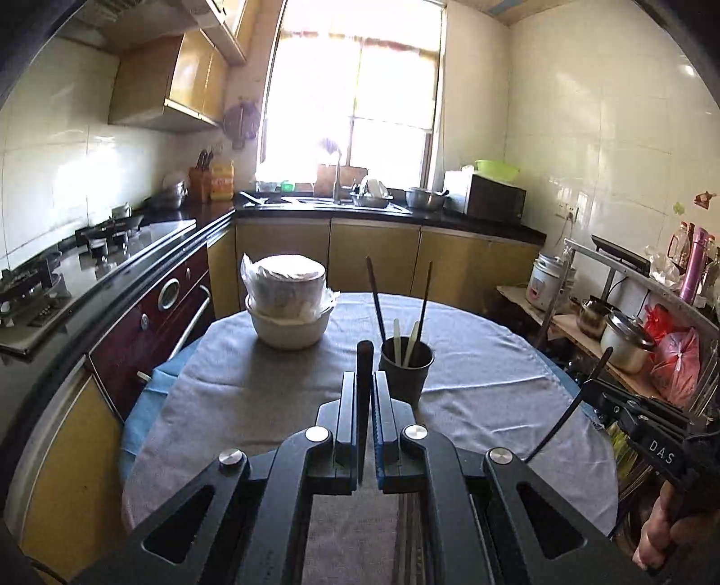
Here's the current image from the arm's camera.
Question: Tell me the distance from the camera to the spot at pixel 175,424.
Answer: 0.32 m.

Question: Which sits closer to the camera, the spot at pixel 494,189 or the spot at pixel 388,539, in this frame?
Answer: The spot at pixel 388,539.

Question: Give me the depth of the spot at pixel 316,208.
Answer: 1.17 m.

Question: how far between the spot at pixel 175,424 and the spot at pixel 353,127
Answer: 1.81 m.

Question: Depth to the spot at pixel 385,127, please.
Answer: 1.54 m.

Question: the depth at the spot at pixel 354,178?
Answer: 1.61 m.

